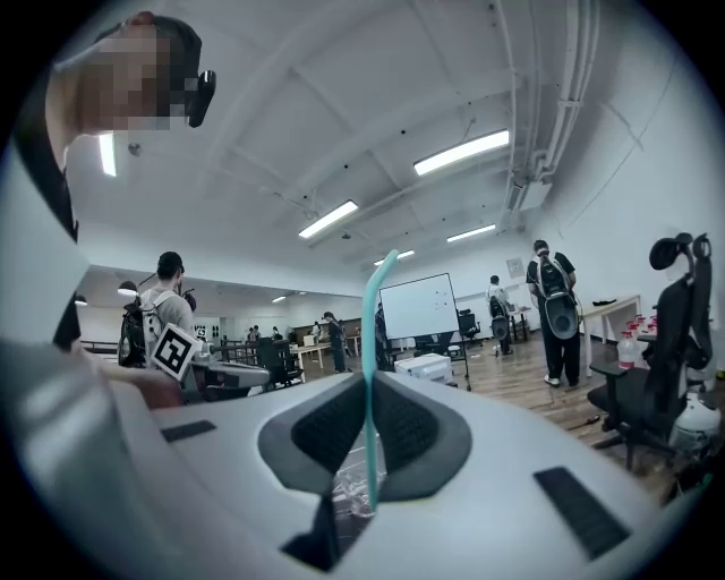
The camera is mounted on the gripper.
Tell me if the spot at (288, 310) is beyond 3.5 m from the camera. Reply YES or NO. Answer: YES
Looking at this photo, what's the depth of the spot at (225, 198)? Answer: 2.56 m
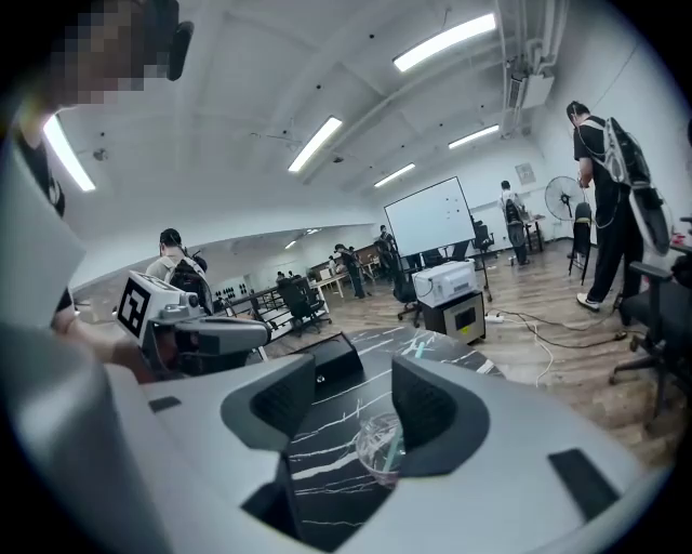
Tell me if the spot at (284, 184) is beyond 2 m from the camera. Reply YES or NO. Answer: YES
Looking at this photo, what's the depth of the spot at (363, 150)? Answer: 3.34 m
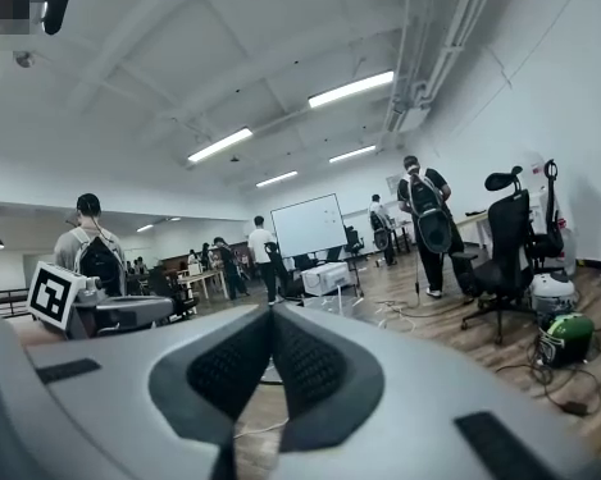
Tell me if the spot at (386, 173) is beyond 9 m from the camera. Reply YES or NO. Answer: NO
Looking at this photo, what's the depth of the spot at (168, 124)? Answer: 2.54 m
